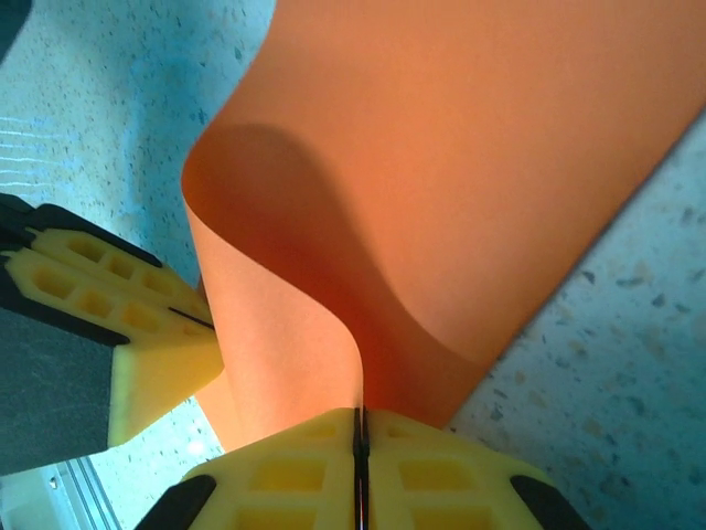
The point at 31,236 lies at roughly 11.9 centimetres from the camera.
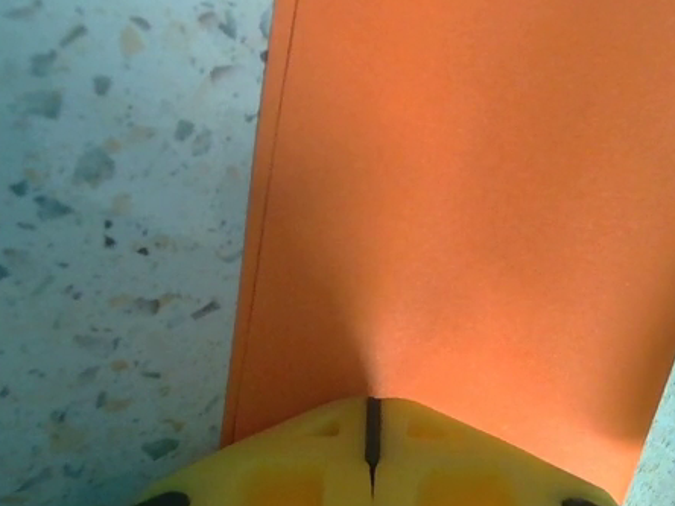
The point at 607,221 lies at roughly 10.9 centimetres from the camera.
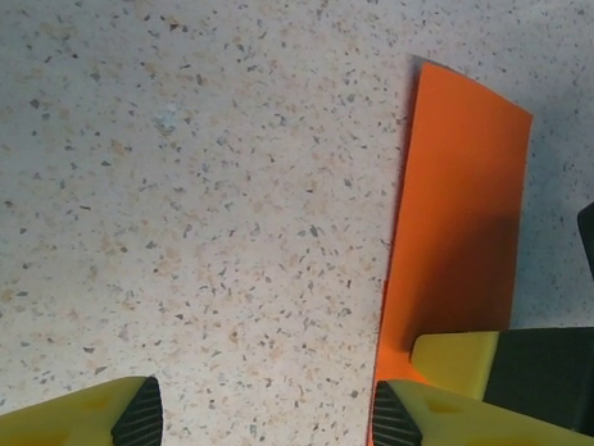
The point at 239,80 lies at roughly 17.8 centimetres from the camera.
